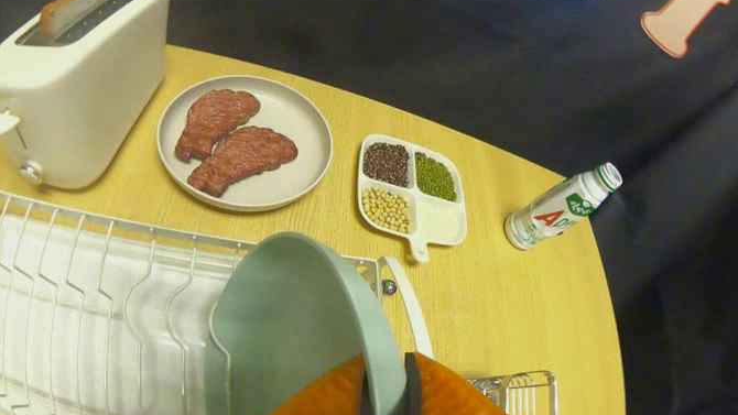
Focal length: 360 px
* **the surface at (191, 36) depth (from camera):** 19.9 in.
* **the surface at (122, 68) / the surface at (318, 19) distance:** 13.7 in.
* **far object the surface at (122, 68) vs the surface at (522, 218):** The surface at (522, 218).
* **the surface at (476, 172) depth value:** 22.9 in.
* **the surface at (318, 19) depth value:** 20.0 in.
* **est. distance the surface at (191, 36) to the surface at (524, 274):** 28.0 in.
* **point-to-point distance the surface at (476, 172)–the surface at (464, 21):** 11.8 in.
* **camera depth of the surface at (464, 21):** 20.2 in.
